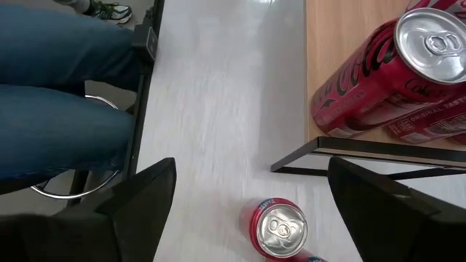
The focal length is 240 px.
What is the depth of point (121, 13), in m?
1.241
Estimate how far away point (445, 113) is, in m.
0.188
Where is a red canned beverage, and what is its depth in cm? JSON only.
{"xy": [435, 123], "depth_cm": 20.3}
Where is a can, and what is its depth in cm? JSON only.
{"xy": [397, 77], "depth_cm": 14.9}
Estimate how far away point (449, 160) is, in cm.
22.1
